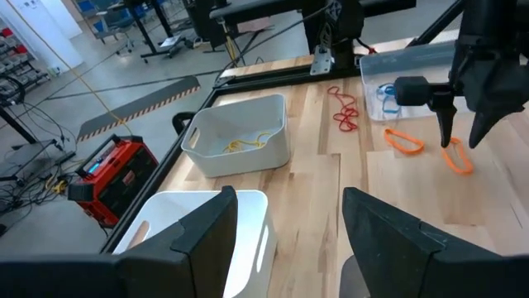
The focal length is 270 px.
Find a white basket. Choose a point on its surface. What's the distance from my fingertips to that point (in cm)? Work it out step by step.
Where the fingertips would meet: pixel (291, 198), depth ≈ 11.0 cm
White basket: pixel (235, 121), depth ≈ 58.8 cm
Forward = object depth - fingertip depth = 58.8 - 11.0 = 47.8 cm
Right of the fingertips ≈ -7.8 cm
Down from the fingertips ≈ -8.5 cm
Distance = sqrt(forward^2 + right^2 + down^2) = sqrt(47.8^2 + (-7.8)^2 + (-8.5)^2) = 49.2 cm
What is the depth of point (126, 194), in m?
1.678
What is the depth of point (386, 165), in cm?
43.1
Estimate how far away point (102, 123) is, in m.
3.101
